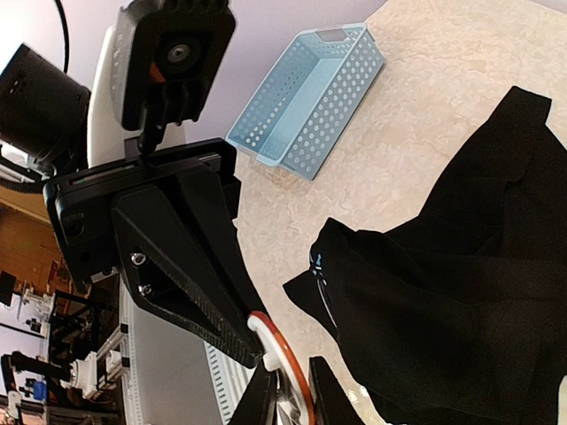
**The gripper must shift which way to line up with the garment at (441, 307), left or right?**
right

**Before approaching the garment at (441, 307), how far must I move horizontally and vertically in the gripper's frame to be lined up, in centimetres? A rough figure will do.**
right 11, down 5

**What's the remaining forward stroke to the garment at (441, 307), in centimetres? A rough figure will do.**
8

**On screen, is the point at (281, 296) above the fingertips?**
Yes

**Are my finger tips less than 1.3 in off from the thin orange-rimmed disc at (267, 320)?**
Yes

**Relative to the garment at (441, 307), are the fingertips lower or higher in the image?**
Lower

